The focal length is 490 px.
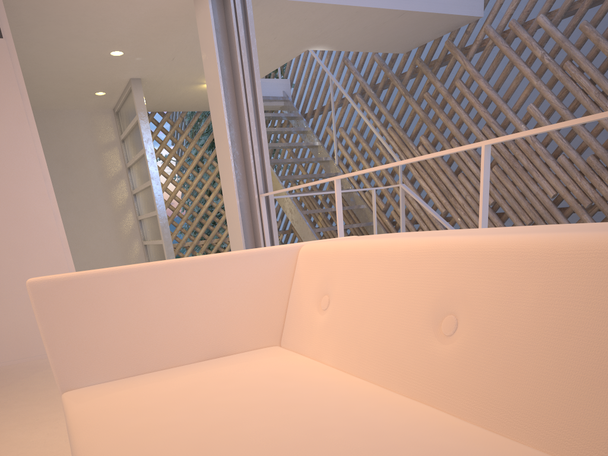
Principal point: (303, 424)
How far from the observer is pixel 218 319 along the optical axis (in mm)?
724

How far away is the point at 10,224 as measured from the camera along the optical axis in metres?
1.66

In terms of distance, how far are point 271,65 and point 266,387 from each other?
9.31ft

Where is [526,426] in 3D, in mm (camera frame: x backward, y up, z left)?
(-387, -1, -176)

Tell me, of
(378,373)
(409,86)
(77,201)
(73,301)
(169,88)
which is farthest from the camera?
(409,86)

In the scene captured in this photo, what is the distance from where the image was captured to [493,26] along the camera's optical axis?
3.93m

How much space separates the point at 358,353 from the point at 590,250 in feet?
0.92

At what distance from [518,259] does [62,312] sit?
54cm

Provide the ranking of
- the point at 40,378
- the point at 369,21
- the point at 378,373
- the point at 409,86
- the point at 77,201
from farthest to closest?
1. the point at 409,86
2. the point at 77,201
3. the point at 369,21
4. the point at 40,378
5. the point at 378,373

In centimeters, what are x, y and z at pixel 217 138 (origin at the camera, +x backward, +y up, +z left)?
(-187, 109, 33)

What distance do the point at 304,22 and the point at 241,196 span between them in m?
0.90

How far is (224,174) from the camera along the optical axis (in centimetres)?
190

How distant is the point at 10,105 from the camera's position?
1570 mm

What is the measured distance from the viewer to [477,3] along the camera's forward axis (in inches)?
88.7

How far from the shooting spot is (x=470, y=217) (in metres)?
2.62

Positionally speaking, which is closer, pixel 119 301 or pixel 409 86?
pixel 119 301

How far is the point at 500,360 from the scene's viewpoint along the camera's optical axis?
0.41 metres

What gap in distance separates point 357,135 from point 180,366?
118 inches

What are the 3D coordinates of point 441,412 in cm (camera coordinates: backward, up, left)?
(-45, 1, -13)

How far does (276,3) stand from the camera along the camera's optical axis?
1910mm

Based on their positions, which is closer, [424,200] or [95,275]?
[95,275]

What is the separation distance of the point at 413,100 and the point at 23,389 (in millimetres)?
2540

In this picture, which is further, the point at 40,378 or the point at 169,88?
the point at 169,88
